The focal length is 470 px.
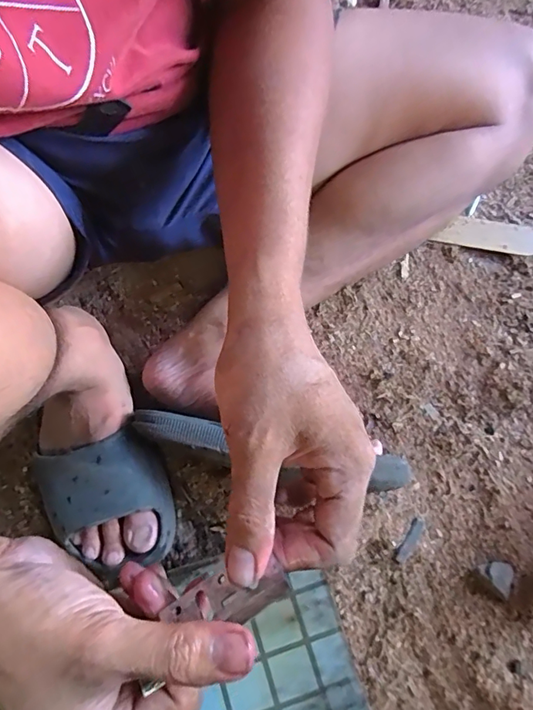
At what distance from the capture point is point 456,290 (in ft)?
1.869

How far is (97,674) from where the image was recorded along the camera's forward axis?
0.193 meters

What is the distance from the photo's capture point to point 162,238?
438 millimetres

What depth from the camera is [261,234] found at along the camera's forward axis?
26.0 cm

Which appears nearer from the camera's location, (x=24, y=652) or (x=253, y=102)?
(x=24, y=652)

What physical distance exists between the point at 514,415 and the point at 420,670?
0.278 metres

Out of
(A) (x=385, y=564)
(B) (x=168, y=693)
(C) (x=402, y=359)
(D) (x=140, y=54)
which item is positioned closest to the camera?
(B) (x=168, y=693)

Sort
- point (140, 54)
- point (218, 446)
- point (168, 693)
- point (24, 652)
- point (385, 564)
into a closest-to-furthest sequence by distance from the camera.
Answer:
point (24, 652)
point (168, 693)
point (140, 54)
point (218, 446)
point (385, 564)

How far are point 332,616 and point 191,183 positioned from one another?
408 mm

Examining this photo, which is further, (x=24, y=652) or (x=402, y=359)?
(x=402, y=359)

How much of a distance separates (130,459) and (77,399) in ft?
0.252

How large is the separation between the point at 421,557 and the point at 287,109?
42.5cm

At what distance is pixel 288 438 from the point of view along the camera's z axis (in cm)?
22.3

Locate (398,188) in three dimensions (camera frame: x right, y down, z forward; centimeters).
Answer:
(12.4, -15.7, 44.0)

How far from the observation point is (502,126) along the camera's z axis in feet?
1.439

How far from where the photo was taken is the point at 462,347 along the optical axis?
54.9 cm

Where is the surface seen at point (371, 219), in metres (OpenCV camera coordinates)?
(0.101, -0.130, 0.450)

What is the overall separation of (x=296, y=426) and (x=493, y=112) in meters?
0.384

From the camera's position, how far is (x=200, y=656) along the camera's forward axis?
0.649 feet

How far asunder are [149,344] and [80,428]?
12.9 centimetres

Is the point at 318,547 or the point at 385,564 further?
the point at 385,564

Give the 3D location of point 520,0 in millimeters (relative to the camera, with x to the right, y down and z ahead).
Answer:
(376, -524, 691)

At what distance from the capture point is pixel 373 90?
0.418m
